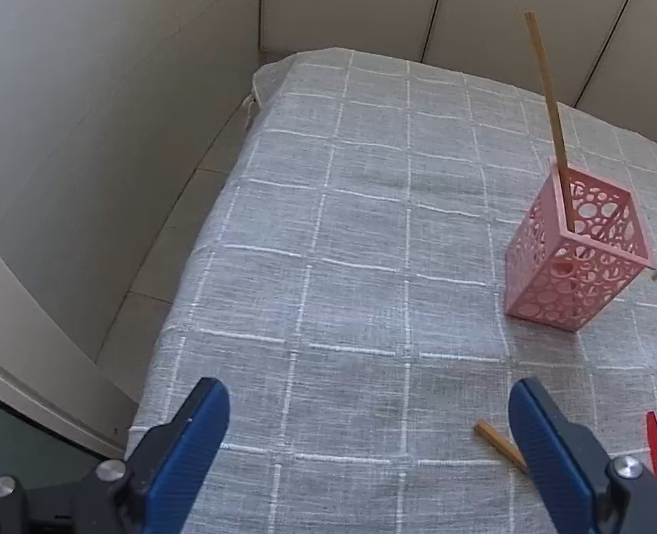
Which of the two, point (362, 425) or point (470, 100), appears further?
point (470, 100)

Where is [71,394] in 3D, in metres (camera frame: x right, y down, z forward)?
(-0.225, 0.108, 0.305)

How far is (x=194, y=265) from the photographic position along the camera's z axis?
0.940 feet

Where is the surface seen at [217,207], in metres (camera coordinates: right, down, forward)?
(-0.088, -0.047, 0.324)

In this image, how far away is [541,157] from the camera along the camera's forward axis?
39.6 cm

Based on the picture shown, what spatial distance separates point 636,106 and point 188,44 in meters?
0.98

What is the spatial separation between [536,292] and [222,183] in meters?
0.62

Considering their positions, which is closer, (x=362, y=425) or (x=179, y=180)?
(x=362, y=425)

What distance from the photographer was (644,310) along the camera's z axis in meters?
0.30

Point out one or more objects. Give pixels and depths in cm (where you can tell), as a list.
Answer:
- wall (13,84)
- grey checked tablecloth (360,281): 29.1 cm
- pink perforated holder (581,254): 21.8 cm

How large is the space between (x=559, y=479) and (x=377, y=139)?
362mm

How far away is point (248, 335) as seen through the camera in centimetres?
25.5

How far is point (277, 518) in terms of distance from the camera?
0.644ft

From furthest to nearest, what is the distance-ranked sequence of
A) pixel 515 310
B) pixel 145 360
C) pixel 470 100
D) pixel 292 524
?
pixel 145 360 > pixel 470 100 > pixel 515 310 > pixel 292 524

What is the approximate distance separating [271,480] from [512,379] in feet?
0.54

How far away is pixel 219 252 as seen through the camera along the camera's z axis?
0.29m

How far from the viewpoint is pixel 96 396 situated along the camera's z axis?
34.9 cm

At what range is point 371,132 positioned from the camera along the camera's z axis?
38.9 cm
